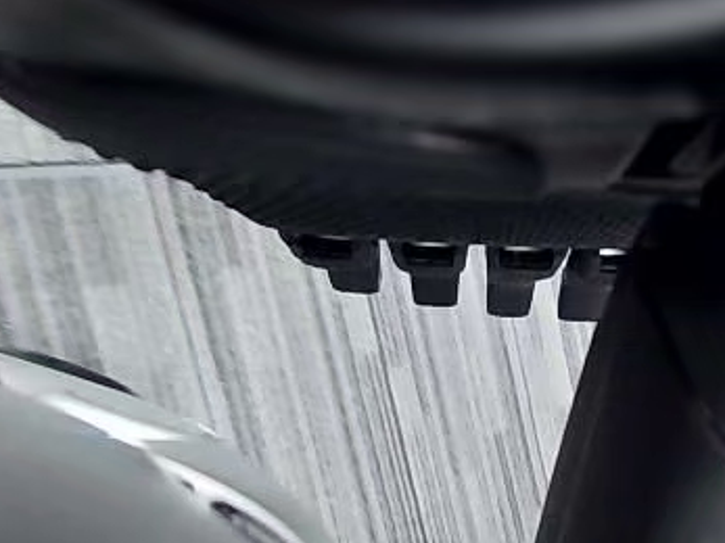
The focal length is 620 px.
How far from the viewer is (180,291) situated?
60.5cm

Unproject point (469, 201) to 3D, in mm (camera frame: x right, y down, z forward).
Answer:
(11, -7, 66)

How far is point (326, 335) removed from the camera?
64.4 cm

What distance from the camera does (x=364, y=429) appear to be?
639 millimetres

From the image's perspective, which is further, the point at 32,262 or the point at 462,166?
the point at 32,262

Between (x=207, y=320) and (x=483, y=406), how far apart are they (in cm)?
30.2

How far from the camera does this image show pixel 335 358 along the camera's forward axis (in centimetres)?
64.2

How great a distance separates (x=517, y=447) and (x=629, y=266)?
2.232 ft

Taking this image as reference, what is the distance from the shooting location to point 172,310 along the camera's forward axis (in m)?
0.60

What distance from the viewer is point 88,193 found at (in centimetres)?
59.8

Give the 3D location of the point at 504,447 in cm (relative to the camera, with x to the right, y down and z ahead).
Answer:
(16.1, 20.2, 68.9)

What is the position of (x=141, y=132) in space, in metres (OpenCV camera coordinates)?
(-0.020, -0.012, 0.066)

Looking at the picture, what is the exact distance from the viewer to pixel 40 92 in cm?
6.3

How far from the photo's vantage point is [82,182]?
599 mm

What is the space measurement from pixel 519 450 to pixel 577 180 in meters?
0.69

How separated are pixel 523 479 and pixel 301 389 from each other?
28.2cm

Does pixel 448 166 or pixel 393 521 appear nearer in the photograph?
pixel 448 166

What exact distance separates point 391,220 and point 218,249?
56.0 cm

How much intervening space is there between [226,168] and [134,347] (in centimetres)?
55.1

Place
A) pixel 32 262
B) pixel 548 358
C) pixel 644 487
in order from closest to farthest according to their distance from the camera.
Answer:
pixel 644 487
pixel 32 262
pixel 548 358

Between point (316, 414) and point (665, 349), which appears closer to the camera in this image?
point (665, 349)

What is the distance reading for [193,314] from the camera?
0.60m

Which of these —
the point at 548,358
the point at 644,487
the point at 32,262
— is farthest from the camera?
the point at 548,358
